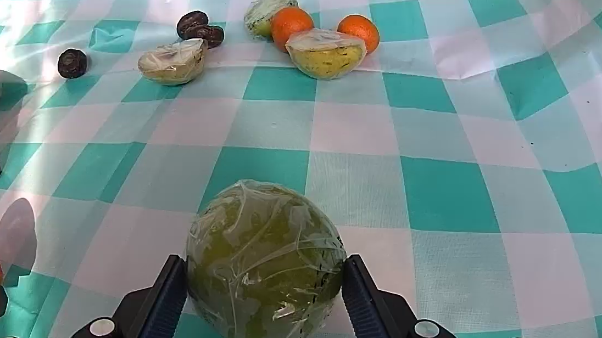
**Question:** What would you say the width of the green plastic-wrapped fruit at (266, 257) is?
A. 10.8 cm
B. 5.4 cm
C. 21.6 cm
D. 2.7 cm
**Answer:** B

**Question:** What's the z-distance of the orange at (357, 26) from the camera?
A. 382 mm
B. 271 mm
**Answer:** B

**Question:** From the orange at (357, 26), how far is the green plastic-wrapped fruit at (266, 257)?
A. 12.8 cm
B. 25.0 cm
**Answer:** B

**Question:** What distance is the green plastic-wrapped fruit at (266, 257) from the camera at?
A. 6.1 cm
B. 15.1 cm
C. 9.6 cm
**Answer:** C

